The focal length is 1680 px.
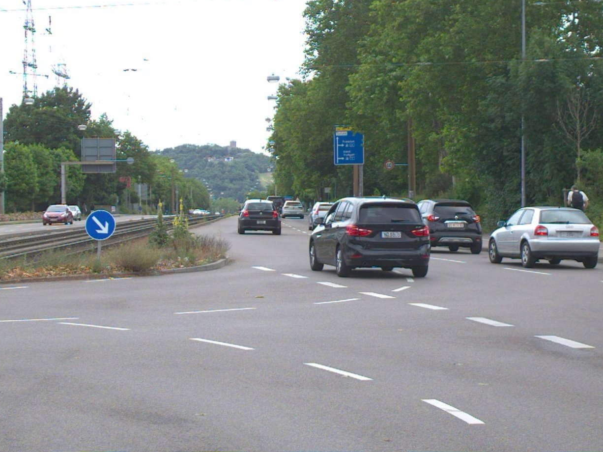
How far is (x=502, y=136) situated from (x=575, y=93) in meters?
7.44

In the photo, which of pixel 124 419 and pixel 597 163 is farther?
pixel 597 163

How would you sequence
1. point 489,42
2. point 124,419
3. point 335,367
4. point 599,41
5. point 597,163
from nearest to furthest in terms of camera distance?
point 124,419 → point 335,367 → point 597,163 → point 489,42 → point 599,41

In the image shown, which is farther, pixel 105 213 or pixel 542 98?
pixel 542 98

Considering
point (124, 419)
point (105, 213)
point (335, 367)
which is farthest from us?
point (105, 213)

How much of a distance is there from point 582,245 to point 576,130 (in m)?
25.5

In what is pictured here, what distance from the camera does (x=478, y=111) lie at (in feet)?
230

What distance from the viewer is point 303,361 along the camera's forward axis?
16.5m

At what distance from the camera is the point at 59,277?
31255 millimetres

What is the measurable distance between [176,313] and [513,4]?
4513 cm

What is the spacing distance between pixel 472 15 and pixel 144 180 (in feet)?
116

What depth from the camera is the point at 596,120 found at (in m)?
63.0

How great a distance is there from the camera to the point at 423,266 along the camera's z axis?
1291 inches

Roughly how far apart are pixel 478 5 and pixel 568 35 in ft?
13.1

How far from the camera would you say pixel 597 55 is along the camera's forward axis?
62494 mm

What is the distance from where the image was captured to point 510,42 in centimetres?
6669

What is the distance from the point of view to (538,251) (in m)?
39.1

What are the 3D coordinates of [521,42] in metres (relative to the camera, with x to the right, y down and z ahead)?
(8.71, -7.25, 66.80)

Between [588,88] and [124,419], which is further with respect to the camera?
[588,88]

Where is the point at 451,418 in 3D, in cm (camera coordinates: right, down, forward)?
(109, 139, 1226)

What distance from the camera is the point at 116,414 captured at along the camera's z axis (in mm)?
12561

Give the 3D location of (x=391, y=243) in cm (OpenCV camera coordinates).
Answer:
(171, 34, 3211)

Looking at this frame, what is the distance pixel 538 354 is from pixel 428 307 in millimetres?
7104
